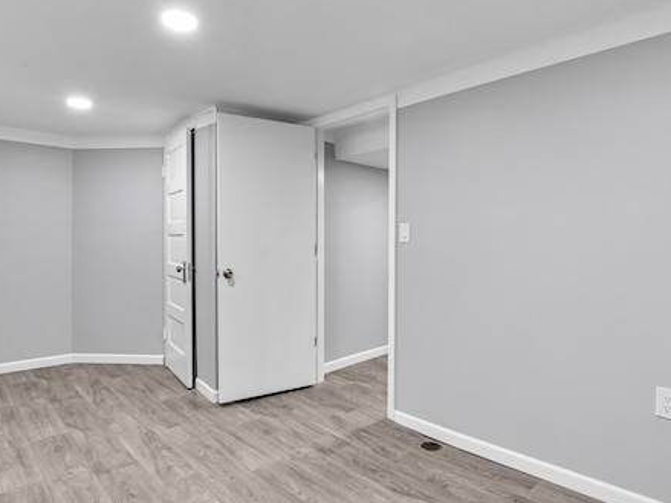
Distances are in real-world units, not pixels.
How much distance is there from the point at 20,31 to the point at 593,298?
2912 millimetres

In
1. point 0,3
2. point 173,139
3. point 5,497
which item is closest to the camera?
point 0,3

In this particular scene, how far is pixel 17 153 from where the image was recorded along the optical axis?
13.0 feet

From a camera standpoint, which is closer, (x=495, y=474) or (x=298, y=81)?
(x=495, y=474)

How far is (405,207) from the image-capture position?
289 cm

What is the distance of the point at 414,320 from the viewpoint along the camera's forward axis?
9.38 ft

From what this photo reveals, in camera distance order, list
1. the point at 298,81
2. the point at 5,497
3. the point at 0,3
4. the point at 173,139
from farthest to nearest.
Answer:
1. the point at 173,139
2. the point at 298,81
3. the point at 5,497
4. the point at 0,3

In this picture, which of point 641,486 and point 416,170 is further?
point 416,170

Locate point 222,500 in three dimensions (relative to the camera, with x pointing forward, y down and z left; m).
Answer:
(2.10, 1.16, 0.53)

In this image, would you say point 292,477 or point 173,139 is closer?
point 292,477

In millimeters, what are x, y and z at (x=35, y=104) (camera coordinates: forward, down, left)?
(3185, -1049, 2141)

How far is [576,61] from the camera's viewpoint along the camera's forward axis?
84.2 inches

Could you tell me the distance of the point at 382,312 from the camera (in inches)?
180

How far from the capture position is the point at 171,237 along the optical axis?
404cm

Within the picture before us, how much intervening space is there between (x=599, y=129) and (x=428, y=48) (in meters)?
0.90

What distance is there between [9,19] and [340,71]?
5.14 ft

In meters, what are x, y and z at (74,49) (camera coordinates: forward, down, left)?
(2.23, -1.01, 1.31)

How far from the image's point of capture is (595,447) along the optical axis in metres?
2.12

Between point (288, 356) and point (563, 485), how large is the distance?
200cm

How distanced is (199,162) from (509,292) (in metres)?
2.43

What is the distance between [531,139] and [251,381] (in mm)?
2486

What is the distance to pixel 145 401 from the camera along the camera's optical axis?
3.34 meters

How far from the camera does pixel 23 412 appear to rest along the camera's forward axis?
314cm
